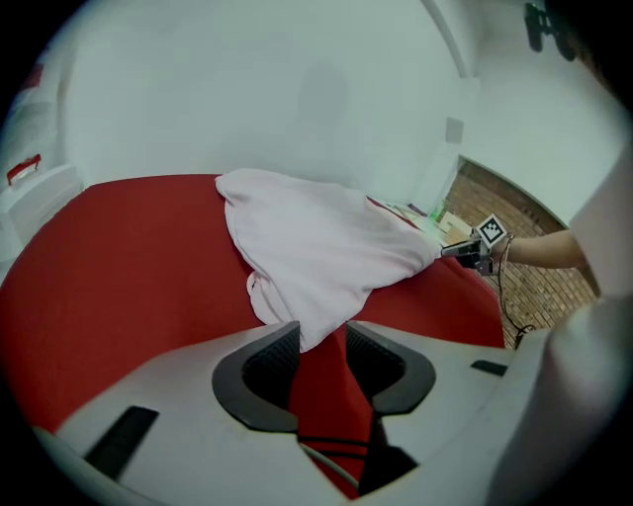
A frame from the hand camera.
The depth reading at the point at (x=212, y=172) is 15 in.
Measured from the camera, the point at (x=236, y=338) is 3 in away.
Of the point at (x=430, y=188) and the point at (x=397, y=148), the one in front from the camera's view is the point at (x=397, y=148).
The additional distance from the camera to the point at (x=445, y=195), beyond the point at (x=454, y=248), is 31 in.
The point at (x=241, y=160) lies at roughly 16 in from the camera.
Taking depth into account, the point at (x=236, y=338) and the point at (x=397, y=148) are 41 in apart.
